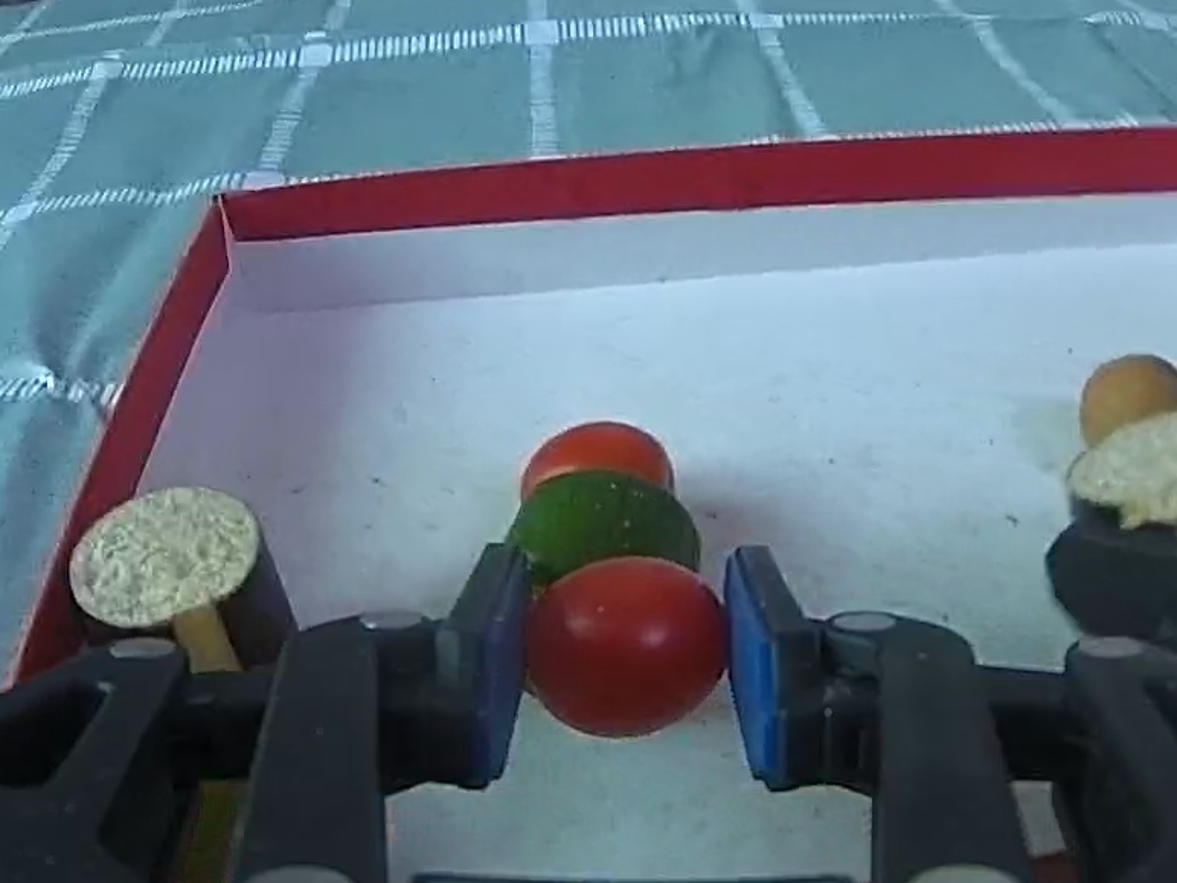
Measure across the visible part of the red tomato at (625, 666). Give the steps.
Real size ≈ 2.2 cm
Edges: (625, 557), (625, 735)
Size in pixels = 735 − 557 = 178 px
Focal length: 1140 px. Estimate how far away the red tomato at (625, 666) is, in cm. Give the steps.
Distance = focal length × real size / size in pixels = 1140 × 2.2 / 178 = 14.1 cm
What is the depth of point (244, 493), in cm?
22.5
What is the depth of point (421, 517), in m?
0.219
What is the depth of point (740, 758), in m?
0.171
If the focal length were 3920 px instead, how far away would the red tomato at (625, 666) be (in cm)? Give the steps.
Distance = focal length × real size / size in pixels = 3920 × 2.2 / 178 = 48.4 cm
